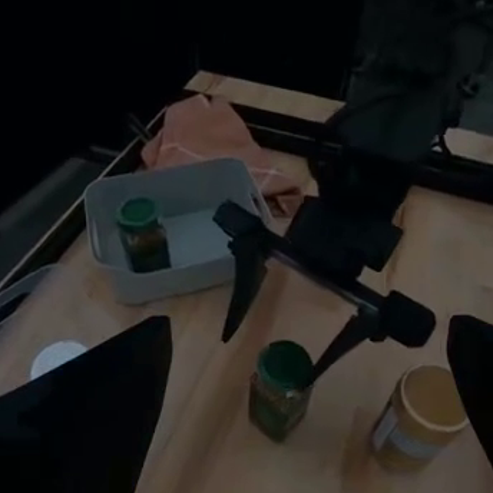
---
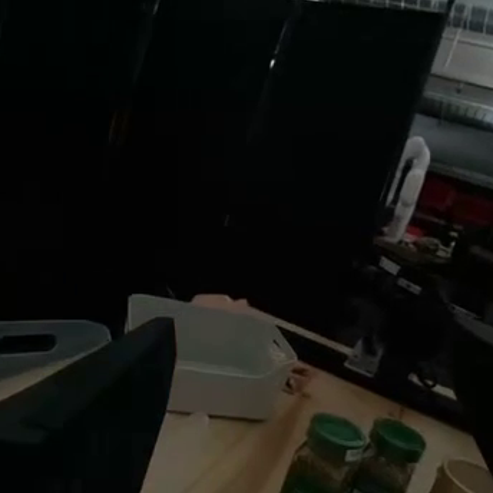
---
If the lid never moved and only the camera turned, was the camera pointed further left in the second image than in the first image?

yes

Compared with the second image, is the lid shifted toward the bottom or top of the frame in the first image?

top

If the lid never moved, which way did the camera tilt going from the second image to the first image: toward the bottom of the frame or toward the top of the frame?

toward the bottom of the frame

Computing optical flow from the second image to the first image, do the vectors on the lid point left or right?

left

